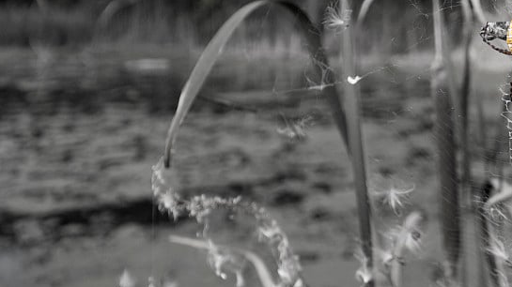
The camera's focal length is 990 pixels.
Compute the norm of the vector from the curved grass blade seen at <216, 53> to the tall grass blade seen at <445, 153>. 16.2 cm
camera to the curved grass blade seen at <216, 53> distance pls 45.0 cm
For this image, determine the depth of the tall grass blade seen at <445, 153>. 54.5 cm
